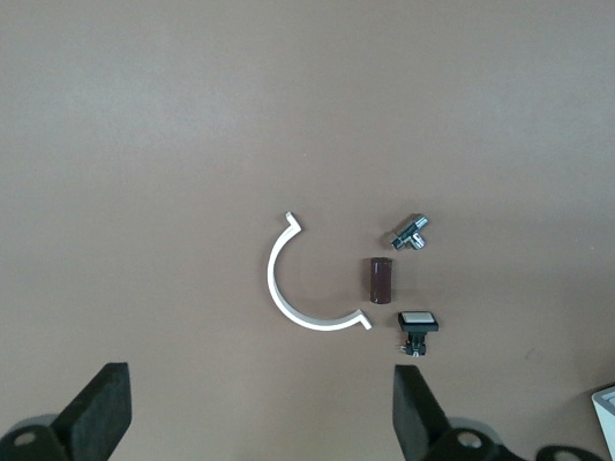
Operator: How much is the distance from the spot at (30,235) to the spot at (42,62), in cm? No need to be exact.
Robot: 24
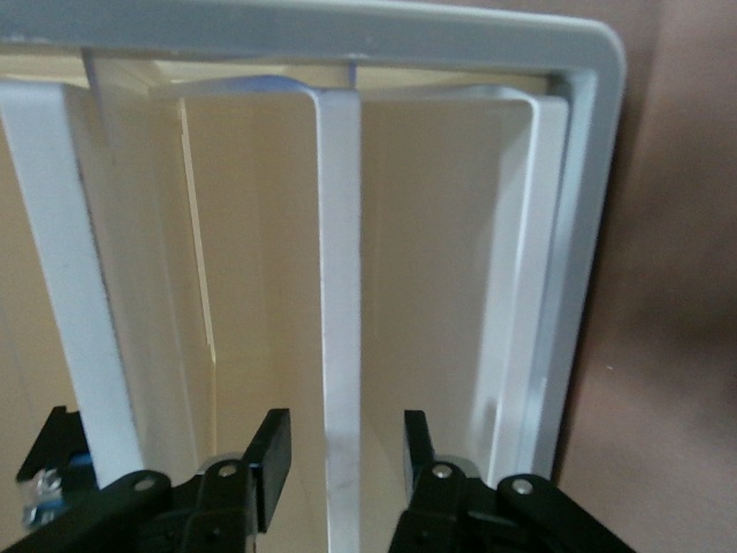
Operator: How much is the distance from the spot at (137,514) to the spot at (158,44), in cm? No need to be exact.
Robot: 10
